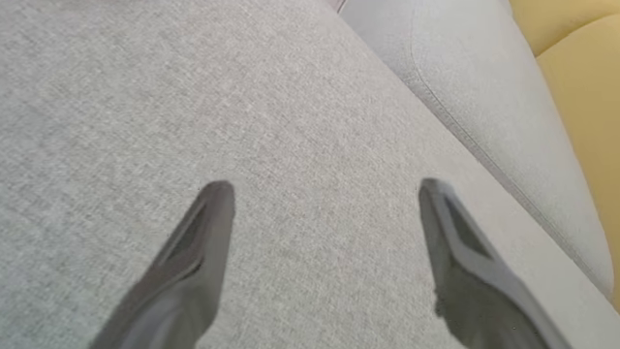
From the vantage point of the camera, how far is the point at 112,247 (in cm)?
14.5

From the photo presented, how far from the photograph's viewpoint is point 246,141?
0.207m

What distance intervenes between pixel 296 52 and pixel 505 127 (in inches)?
18.98

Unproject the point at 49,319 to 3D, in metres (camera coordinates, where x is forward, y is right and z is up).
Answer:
(0.126, -0.068, -0.038)

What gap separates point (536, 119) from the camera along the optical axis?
81.0 centimetres

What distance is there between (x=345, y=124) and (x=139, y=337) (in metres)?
0.214

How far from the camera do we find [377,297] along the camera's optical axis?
0.214 m

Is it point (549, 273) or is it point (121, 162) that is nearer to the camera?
point (121, 162)

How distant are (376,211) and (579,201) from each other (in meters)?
0.685

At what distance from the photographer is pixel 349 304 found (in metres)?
0.200

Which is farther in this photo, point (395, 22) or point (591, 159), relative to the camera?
point (591, 159)

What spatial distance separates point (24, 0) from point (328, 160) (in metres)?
0.145

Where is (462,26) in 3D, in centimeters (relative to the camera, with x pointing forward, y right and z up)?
(80.5, 26.5, 25.6)

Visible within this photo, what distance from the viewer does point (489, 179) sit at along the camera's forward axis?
0.424 meters

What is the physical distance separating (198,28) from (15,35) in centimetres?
8.5

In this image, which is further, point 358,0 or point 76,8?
point 358,0

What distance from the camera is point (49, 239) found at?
0.442 feet

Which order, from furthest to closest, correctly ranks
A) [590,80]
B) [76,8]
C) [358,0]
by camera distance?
[590,80]
[358,0]
[76,8]

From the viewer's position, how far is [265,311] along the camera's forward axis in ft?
0.561

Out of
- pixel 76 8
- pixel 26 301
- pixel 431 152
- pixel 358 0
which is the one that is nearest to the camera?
pixel 26 301

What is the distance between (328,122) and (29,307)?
0.566 ft

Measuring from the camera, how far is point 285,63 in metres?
0.263

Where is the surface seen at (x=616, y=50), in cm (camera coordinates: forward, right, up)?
(128.4, 86.4, 34.8)
